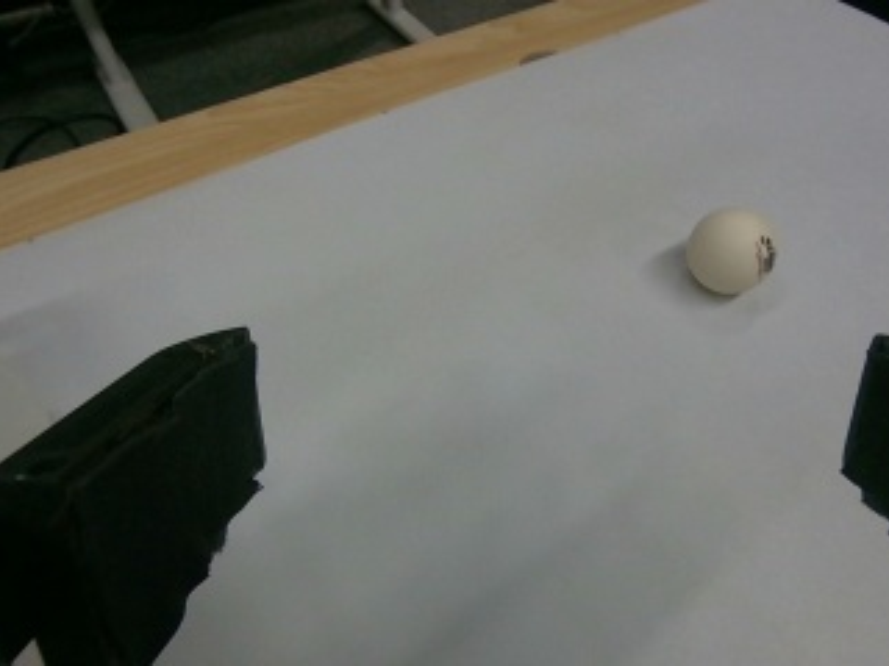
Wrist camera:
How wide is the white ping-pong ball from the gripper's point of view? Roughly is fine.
About 38 mm across.
